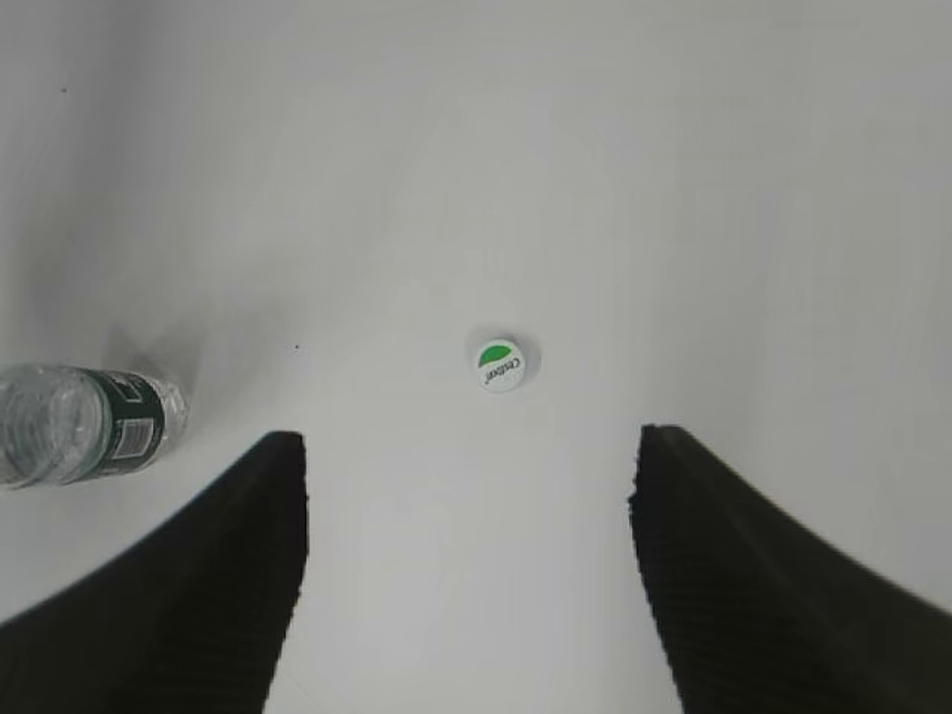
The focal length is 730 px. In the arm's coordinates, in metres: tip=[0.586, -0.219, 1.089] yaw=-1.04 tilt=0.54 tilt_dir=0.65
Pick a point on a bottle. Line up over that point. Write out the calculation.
Bottle: pixel (75, 424)
Going straight down, the gripper lands at: (502, 428)
Gap right in the picture ≈ -0.200 m
Gap up in the picture ≈ 0.007 m
Picture right, in the arm's axes = (cos(yaw), sin(yaw)) = (cos(-1.04), sin(-1.04)) = (0.506, -0.862)
Picture up, in the arm's axes = (-sin(yaw), cos(yaw)) = (0.862, 0.506)
Move = gap right × picture right + gap up × picture up = -0.200 × (0.506, -0.862) + 0.007 × (0.862, 0.506) = (-0.095, 0.176) m
New position = tip + move = (0.586, -0.219) + (-0.095, 0.176) = (0.491, -0.043) m
Distance to move = √((-0.095)² + 0.176²) = 0.200 m
Lined up before moving (within 0.02 m)? 0.200 ≥ 0.02, so no
